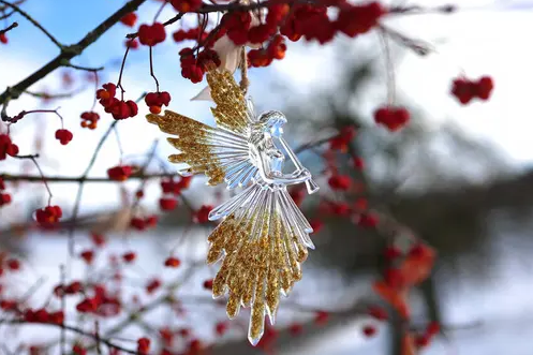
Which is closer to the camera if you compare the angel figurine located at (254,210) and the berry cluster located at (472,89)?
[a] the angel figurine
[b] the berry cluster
b
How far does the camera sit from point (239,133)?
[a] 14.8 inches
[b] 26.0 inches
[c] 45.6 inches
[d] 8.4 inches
a
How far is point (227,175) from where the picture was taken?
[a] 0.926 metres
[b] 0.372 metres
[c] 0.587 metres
b
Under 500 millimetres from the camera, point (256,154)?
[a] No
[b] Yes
b
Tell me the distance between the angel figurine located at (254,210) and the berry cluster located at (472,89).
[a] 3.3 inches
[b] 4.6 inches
b
